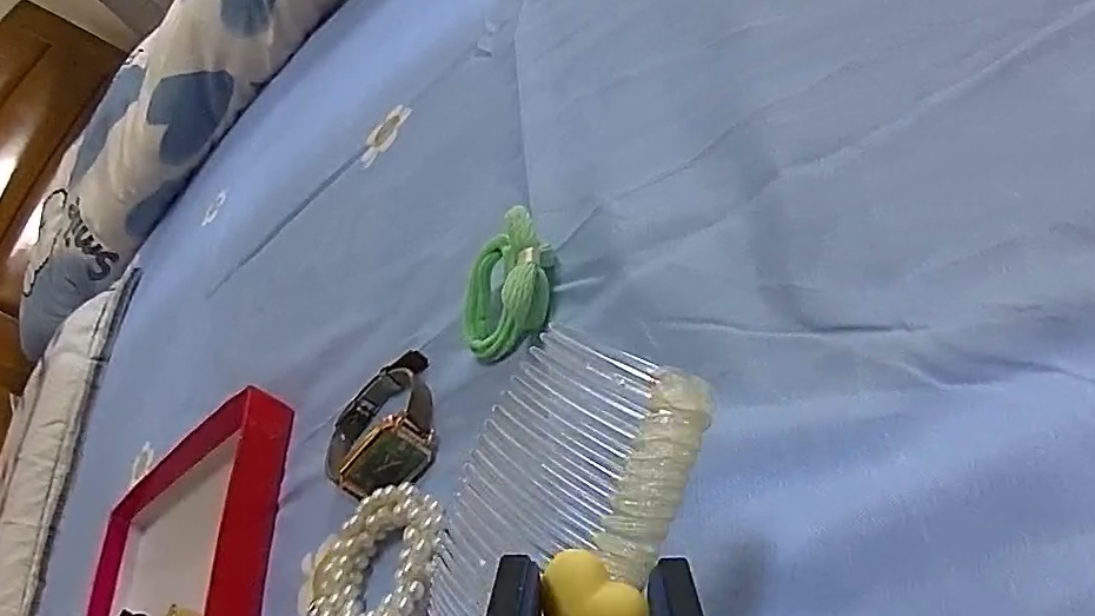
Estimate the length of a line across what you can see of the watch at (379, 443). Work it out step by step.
Physical span ≈ 4.9 cm
Opposite edges: (338, 485), (430, 393)
Apparent span = sqrt((430 - 338)^2 + (485 - 393)^2) = 130 px
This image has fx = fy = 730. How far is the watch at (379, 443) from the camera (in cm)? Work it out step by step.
Depth = focal length * physical span / apparent span = 730 * 4.9 / 130 = 27.5 cm
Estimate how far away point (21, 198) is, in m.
1.083
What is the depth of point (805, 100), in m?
0.216
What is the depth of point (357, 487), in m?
0.258
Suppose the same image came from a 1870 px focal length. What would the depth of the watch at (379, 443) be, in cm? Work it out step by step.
Depth = focal length * physical span / apparent span = 1870 * 4.9 / 130 = 70.5 cm
